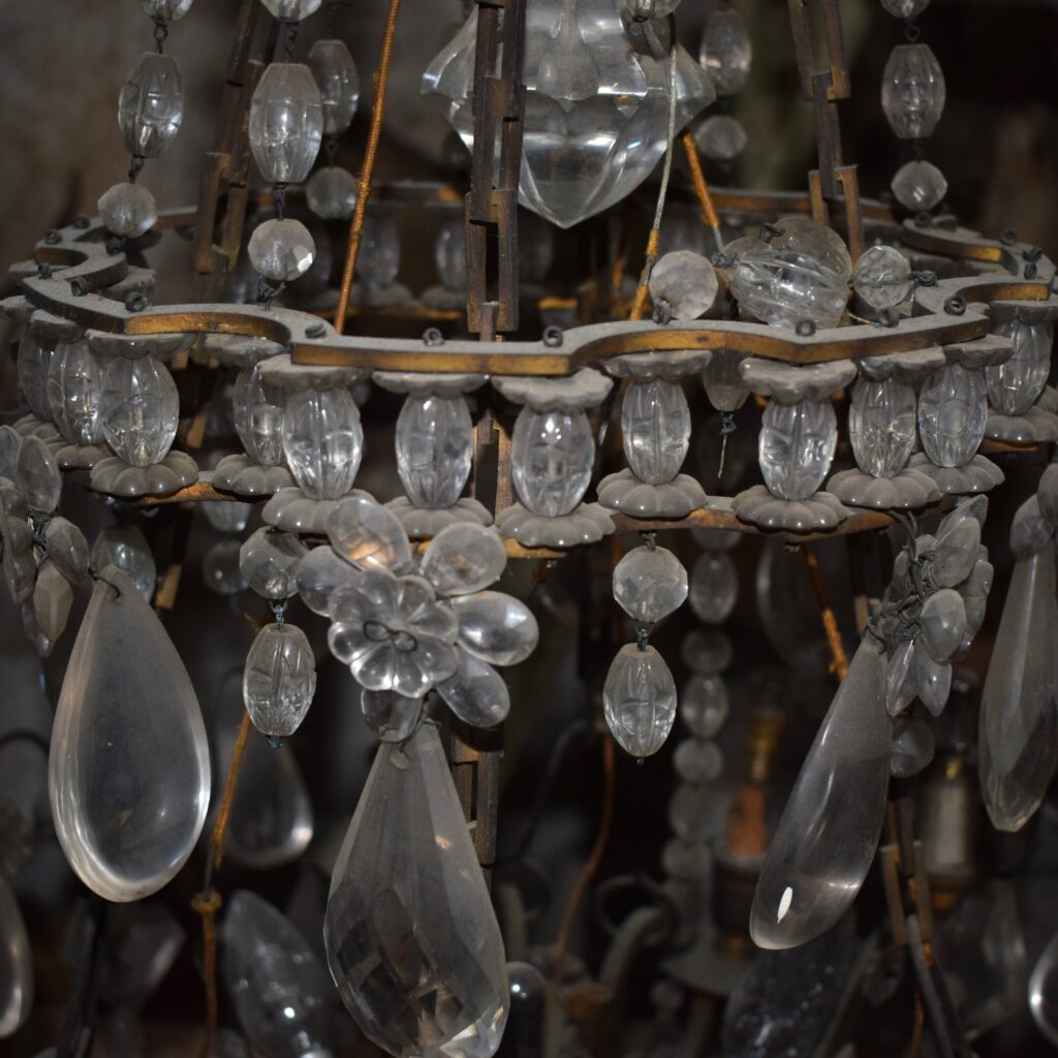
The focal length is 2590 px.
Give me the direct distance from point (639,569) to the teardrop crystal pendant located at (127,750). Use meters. 0.144 m.
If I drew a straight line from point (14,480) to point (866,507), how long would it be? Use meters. 0.227 m.
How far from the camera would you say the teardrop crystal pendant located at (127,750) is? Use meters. 0.690 m.
